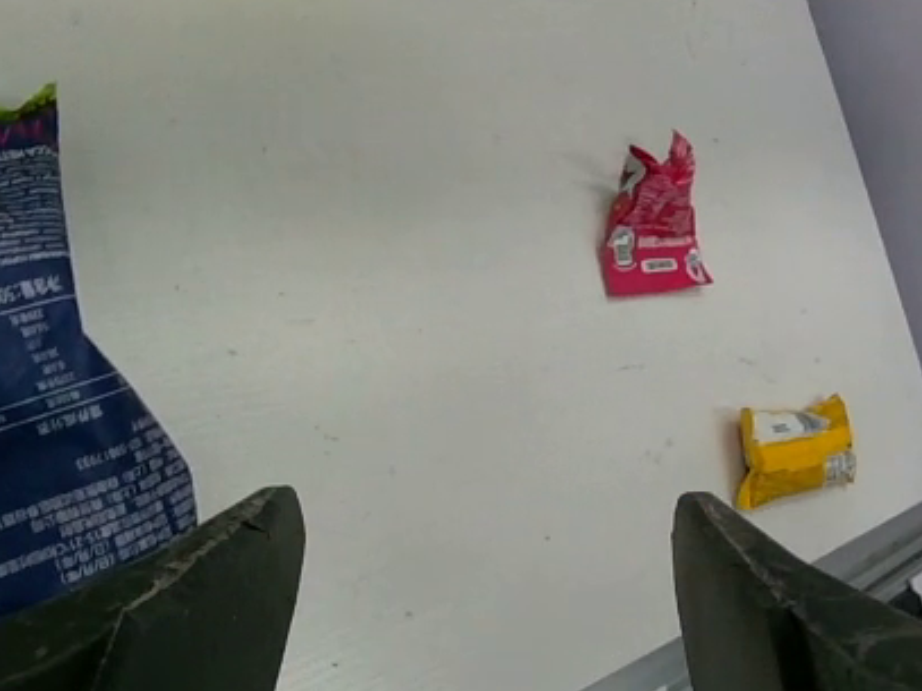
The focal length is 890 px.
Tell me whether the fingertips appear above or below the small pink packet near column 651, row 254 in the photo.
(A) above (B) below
B
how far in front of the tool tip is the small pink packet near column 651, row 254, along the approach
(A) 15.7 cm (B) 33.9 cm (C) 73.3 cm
B
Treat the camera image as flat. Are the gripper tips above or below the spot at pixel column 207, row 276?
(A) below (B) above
A
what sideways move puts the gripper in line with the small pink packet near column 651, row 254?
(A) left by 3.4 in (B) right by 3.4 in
B
